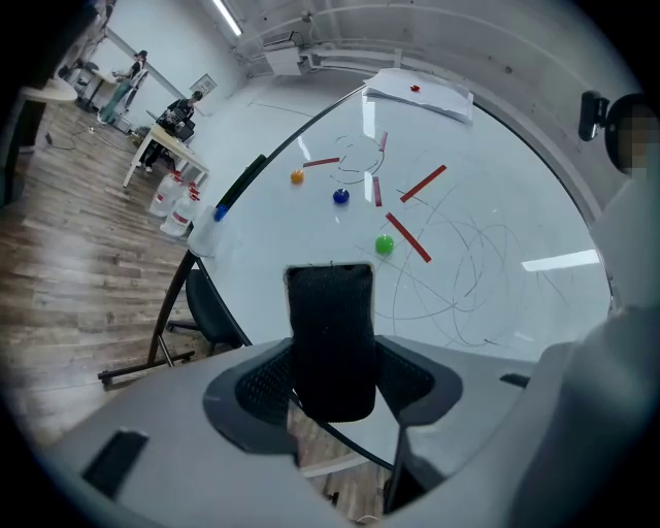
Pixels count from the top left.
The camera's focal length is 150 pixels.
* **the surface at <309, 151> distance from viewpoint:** 12.3 inches
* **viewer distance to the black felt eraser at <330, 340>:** 3.6 inches
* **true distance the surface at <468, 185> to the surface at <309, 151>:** 13.6 inches
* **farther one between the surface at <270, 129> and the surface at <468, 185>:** the surface at <270, 129>
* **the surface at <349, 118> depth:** 12.0 inches
